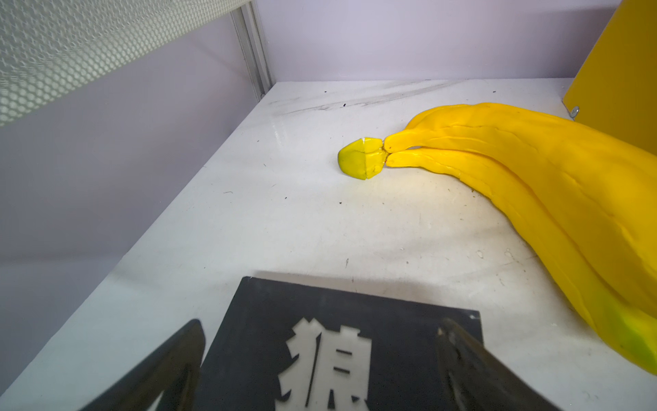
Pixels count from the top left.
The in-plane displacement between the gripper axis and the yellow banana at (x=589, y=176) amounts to 13cm right and 5cm up.
